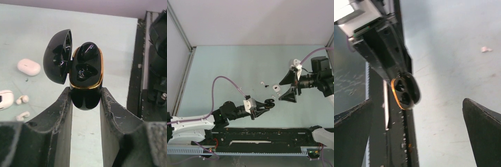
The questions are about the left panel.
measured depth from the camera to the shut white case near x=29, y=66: 44 centimetres
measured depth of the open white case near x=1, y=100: 37 centimetres
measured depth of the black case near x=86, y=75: 12 centimetres
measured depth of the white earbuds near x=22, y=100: 40 centimetres
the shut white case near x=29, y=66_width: 4 centimetres
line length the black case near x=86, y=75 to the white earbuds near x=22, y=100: 32 centimetres
